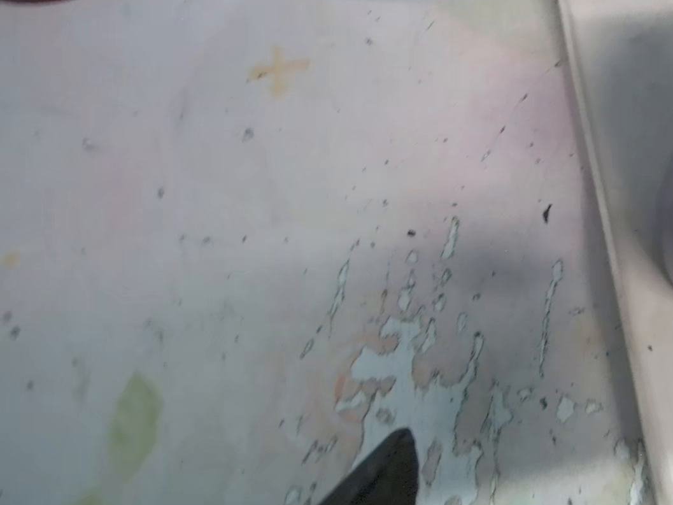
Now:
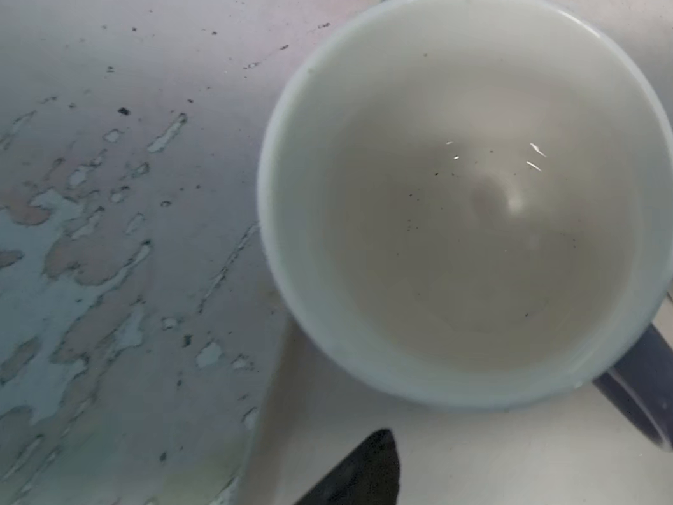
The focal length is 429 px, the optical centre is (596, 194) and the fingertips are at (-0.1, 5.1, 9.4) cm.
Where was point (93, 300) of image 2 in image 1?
[461, 396]
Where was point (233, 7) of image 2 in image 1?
[449, 111]
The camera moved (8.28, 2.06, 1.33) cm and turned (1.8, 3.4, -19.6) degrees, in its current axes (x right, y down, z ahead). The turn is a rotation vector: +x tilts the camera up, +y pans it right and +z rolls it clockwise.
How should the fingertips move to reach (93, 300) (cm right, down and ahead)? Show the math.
Match in image 1: (461, 396)
Lens distortion: small
Without the rotation = (461, 396) rotated by (-1.8, -3.4, 19.6) degrees = (366, 354)
Disparity in x = 366 - 93 = 273 px
Pixels from centre = 366 - 596 = -230 px
Depth = (focal length × move right - pixels from centre × move ahead) / disparity = (429 × 8.28 - (-230) × 1.33) / 273 = (3552.12 - (-305.9)) / 273 = 3858.02 / 273 = 14.1 cm
Right of the camera ≈ -16.6 cm
Down from the camera ≈ 3.2 cm
From the fingertips = (right, down, depth) - fingertips = (-16.6, 3.2, 14.1) - (-0.1, 5.1, 9.4) = (-16.5, -1.9, 4.7) cm
Would the fingertips close on that exact spot? no
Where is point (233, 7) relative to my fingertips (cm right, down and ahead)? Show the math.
Match in image 1: (449, 111)
Lens distortion: small
Without the rotation = (449, 111) rotated by (-1.8, -3.4, 19.6) degrees = (457, 74)
Disparity in x = 457 - 233 = 224 px
Pixels from centre = 457 - 596 = -139 px
Depth = (focal length × move right - pixels from centre × move ahead) / disparity = (429 × 8.28 - (-139) × 1.33) / 224 = (3552.12 - (-184.87)) / 224 = 3736.99 / 224 = 16.7 cm
Right of the camera ≈ -14.1 cm
Down from the camera ≈ -6.9 cm
From the fingertips = (right, down, depth) - fingertips = (-14.1, -6.9, 16.7) - (-0.1, 5.1, 9.4) = (-14.0, -12.0, 7.3) cm
Would the fingertips close on that exact spot? no
